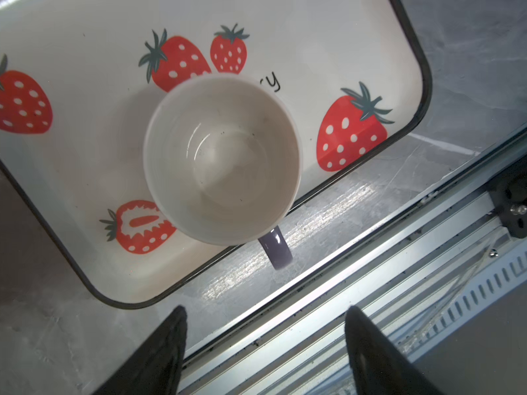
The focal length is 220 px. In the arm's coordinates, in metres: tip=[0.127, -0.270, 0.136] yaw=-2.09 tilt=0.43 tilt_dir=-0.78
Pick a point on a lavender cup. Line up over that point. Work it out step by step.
Lavender cup: at (222, 160)
Going straight down, the gripper lands at: (249, 242)
Gap right in the image ≈ -0.024 m
Gap up in the image ≈ 0.073 m
Image right, in the arm's axes = (cos(yaw), sin(yaw)) = (cos(-2.09), sin(-2.09)) = (-0.496, -0.868)
Image up, in the arm's axes = (-sin(yaw), cos(yaw)) = (0.868, -0.496)
Move = gap right × image right + gap up × image up = -0.024 × (-0.496, -0.868) + 0.073 × (0.868, -0.496) = (0.075, -0.015) m
Target = tip + move = (0.127, -0.270) + (0.075, -0.015) = (0.202, -0.285) m
Distance to move = √(0.075² + (-0.015)²) = 0.076 m
Lined up before moving (within 0.02 m)? 0.076 ≥ 0.02, so no
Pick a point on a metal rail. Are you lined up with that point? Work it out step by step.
Metal rail: at (335, 308)
Going straight down, the gripper lands at: (249, 242)
Gap right in the image ≈ 0.091 m
Gap up in the image ≈ -0.071 m
Image right, in the arm's axes = (cos(yaw), sin(yaw)) = (cos(-2.09), sin(-2.09)) = (-0.496, -0.868)
Image up, in the arm's axes = (-sin(yaw), cos(yaw)) = (0.868, -0.496)
Move = gap right × image right + gap up × image up = 0.091 × (-0.496, -0.868) + (-0.071) × (0.868, -0.496) = (-0.107, -0.044) m
Target = tip + move = (0.127, -0.270) + (-0.107, -0.044) = (0.020, -0.314) m
Distance to move = √((-0.107)² + (-0.044)²) = 0.116 m
Lined up (within 0.02 m)? 0.116 ≥ 0.02, so no
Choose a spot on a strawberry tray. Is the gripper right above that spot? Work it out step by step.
Strawberry tray: at (71, 171)
Going straight down, the gripper lands at: (249, 242)
Gap right in the image ≈ -0.154 m
Gap up in the image ≈ 0.063 m
Image right, in the arm's axes = (cos(yaw), sin(yaw)) = (cos(-2.09), sin(-2.09)) = (-0.496, -0.868)
Image up, in the arm's axes = (-sin(yaw), cos(yaw)) = (0.868, -0.496)
Move = gap right × image right + gap up × image up = -0.154 × (-0.496, -0.868) + 0.063 × (0.868, -0.496) = (0.131, 0.102) m
Target = tip + move = (0.127, -0.270) + (0.131, 0.102) = (0.258, -0.168) m
Distance to move = √(0.131² + 0.102²) = 0.166 m
Lined up (within 0.02 m)? 0.166 ≥ 0.02, so no
